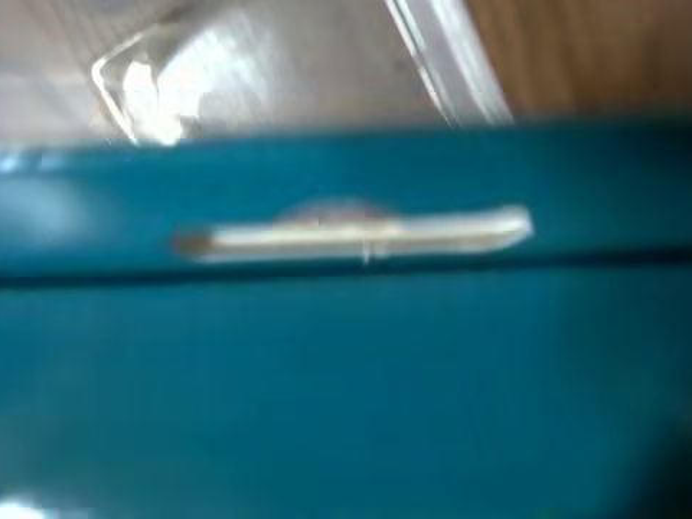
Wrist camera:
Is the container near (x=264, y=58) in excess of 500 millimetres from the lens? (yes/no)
No
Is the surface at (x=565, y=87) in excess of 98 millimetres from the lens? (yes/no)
Yes
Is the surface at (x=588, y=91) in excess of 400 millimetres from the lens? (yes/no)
No
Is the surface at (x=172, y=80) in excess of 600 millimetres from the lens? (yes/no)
No
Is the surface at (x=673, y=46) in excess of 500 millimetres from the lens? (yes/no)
No
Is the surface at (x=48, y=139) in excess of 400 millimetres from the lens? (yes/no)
No
